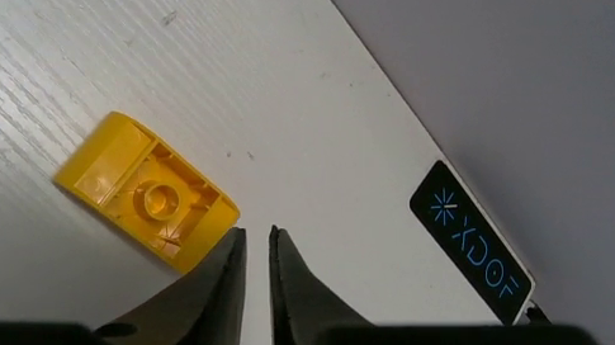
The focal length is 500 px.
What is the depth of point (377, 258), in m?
0.243
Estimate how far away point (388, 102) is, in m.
0.247
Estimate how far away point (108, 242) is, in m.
0.182
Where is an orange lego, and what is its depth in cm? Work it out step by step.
Position in the image: (123, 171)
Edge pixels: (123, 230), (177, 154)
Span in pixels = √((177 - 123)² + (230 - 154)²) = 93 px
True span ≈ 3.1 cm
Depth = focal length · true span / span in pixels = 500 · 3.1 / 93 = 16.7 cm
